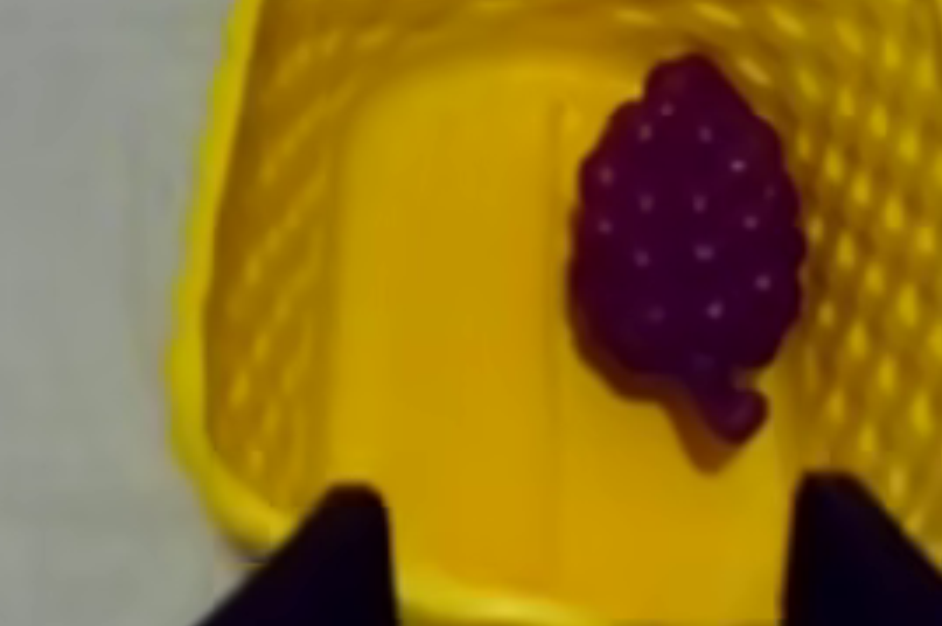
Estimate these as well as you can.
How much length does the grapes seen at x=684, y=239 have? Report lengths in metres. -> 0.11 metres
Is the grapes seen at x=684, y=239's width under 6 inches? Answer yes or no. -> yes
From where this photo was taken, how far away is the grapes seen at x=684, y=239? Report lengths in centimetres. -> 34 centimetres
